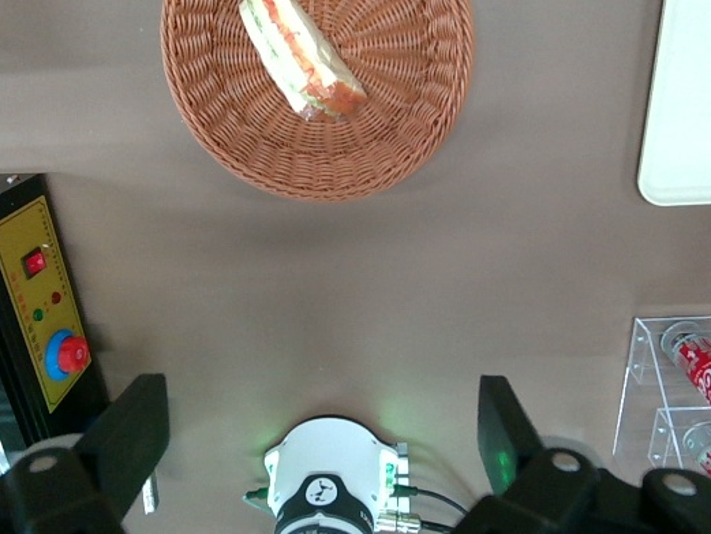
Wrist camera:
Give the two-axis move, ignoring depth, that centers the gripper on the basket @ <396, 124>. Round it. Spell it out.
right: five centimetres; up: eight centimetres
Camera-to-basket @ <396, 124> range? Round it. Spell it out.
fifty-six centimetres
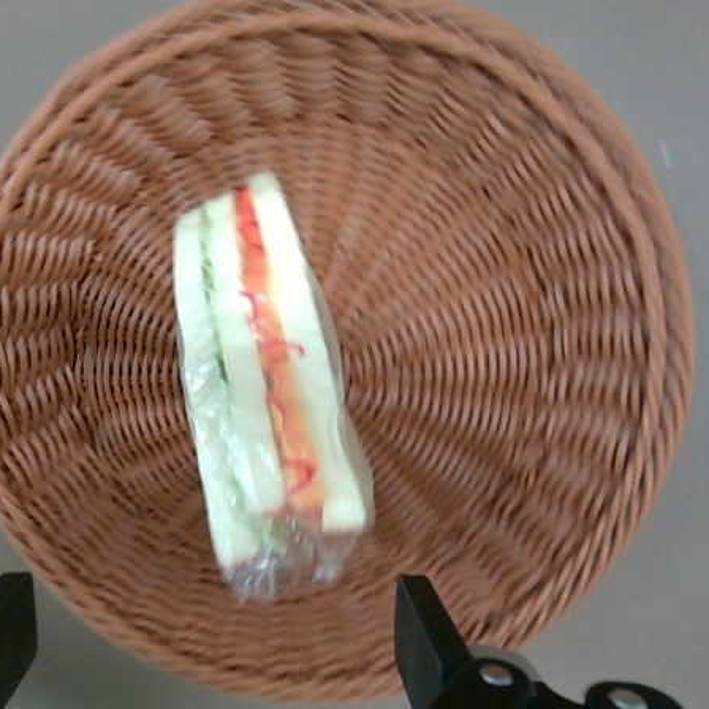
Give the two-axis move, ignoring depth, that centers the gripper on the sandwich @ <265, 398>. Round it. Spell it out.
right: one centimetre; up: four centimetres
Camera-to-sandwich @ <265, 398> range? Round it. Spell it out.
twenty centimetres
